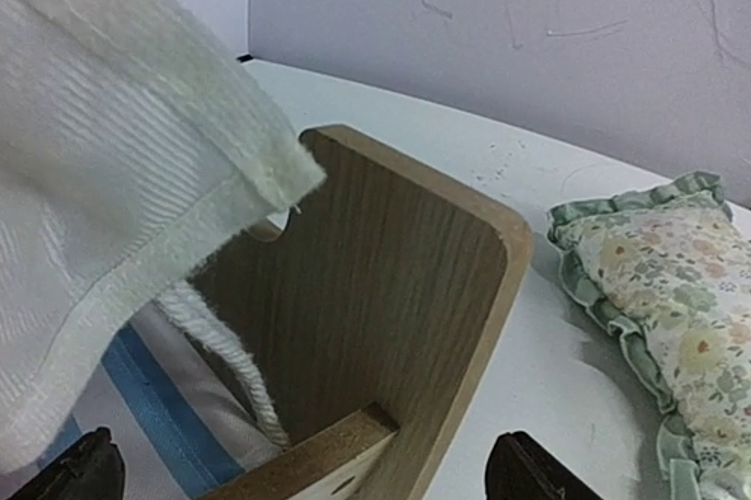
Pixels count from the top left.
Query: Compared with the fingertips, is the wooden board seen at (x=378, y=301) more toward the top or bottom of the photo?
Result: The wooden board seen at (x=378, y=301) is closer to the top edge than the fingertips.
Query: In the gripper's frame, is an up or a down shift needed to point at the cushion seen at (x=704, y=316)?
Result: Go down.
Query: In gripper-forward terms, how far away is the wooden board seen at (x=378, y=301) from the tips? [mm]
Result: Estimated 59mm.
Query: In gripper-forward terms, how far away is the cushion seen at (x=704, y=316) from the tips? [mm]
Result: Estimated 102mm.
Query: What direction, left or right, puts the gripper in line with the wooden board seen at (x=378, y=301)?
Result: For the wooden board seen at (x=378, y=301), it's right.
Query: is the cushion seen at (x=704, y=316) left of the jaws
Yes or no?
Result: no
